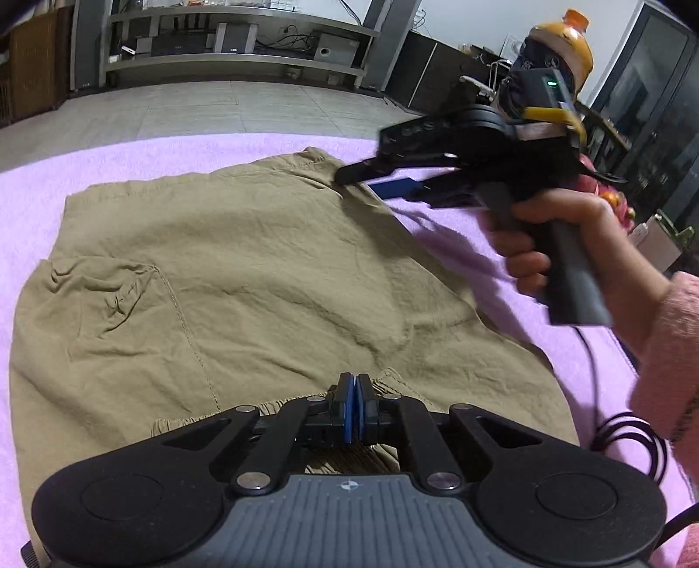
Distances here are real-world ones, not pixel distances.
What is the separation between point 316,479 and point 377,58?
234.4 cm

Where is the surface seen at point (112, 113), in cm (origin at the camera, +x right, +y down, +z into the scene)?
(-113.5, -92.6, 100.8)

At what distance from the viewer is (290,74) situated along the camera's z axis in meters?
1.692

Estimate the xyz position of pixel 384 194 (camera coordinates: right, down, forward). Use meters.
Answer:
(0.030, -0.106, 0.286)

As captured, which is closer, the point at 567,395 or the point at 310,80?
the point at 567,395

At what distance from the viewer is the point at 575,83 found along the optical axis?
22.9 centimetres

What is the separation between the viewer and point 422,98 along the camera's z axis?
1.810 m

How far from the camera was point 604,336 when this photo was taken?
0.953 ft

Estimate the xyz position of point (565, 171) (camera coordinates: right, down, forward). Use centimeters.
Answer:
(15.7, -10.2, 18.6)

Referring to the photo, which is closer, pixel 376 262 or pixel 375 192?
pixel 376 262

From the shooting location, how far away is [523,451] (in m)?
0.063

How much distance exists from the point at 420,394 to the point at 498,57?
8.654 ft

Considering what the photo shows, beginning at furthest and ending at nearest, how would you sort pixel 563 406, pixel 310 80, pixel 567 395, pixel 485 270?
pixel 310 80 → pixel 485 270 → pixel 567 395 → pixel 563 406

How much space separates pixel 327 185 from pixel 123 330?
0.632ft

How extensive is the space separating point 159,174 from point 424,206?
0.253 m

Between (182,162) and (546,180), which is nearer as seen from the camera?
(546,180)

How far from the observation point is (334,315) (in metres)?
0.185

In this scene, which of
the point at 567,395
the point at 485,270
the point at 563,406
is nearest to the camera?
the point at 563,406

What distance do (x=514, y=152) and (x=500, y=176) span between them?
2.2 centimetres

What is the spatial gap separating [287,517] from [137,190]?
10.08 inches

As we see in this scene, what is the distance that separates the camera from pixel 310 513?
0.172 ft

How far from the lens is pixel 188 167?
0.244 m

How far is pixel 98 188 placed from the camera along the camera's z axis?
19.3cm
